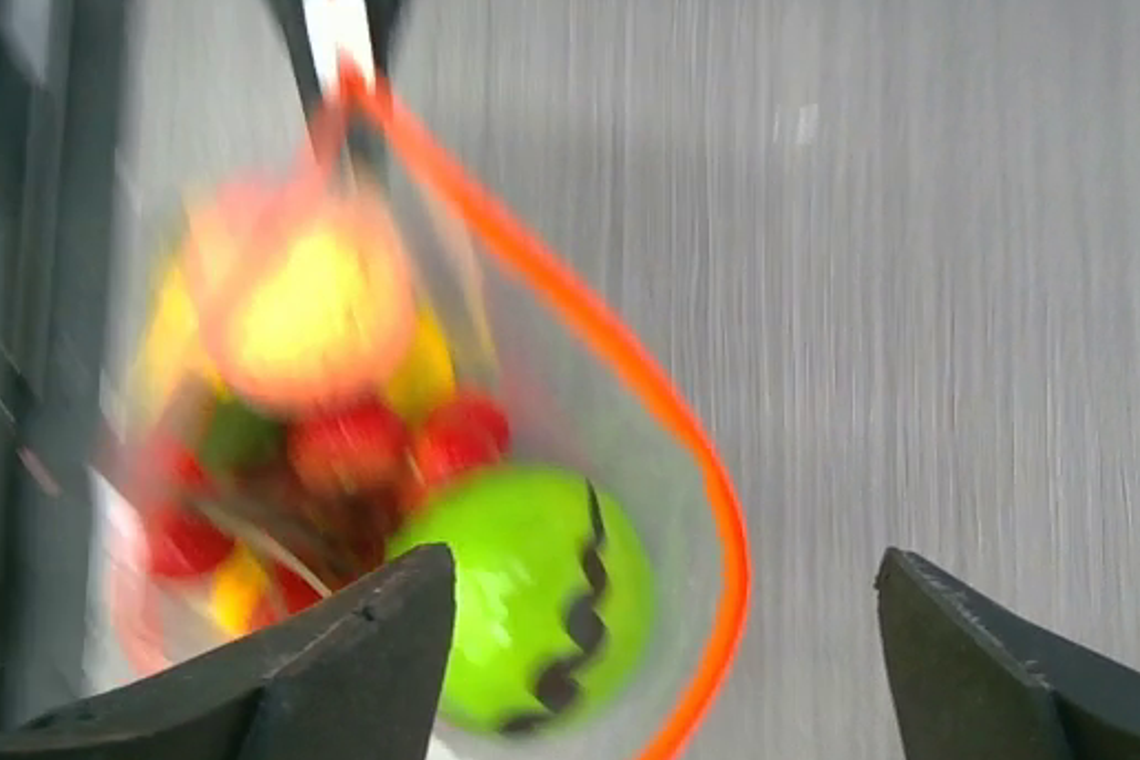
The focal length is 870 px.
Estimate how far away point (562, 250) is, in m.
0.438
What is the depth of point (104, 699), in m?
0.081
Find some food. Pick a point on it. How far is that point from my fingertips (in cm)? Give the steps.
Where the fingertips would meet: pixel (663, 570), depth ~ 14.9 cm
Food: pixel (555, 593), depth ~ 23.9 cm
Ahead = object depth - fingertip depth = 23.9 - 14.9 = 9.0 cm
Right of the fingertips ~ -3.1 cm
Down from the fingertips ~ 1.7 cm
Total distance = sqrt(ahead**2 + right**2 + down**2) = sqrt(9.0**2 + (-3.1)**2 + 1.7**2) = 9.7 cm
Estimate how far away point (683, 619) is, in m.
0.442
